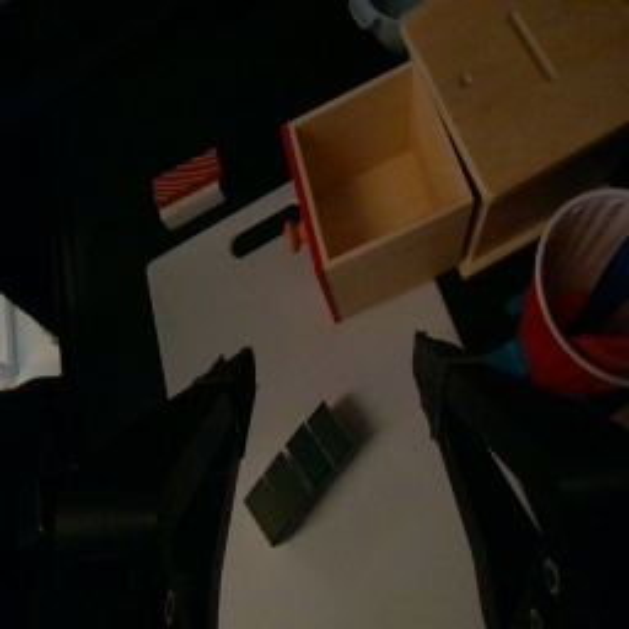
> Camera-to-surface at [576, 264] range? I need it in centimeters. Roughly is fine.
28 cm.
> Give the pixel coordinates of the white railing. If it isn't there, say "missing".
missing
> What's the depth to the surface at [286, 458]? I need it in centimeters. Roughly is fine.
The camera is 30 cm from the surface at [286, 458].
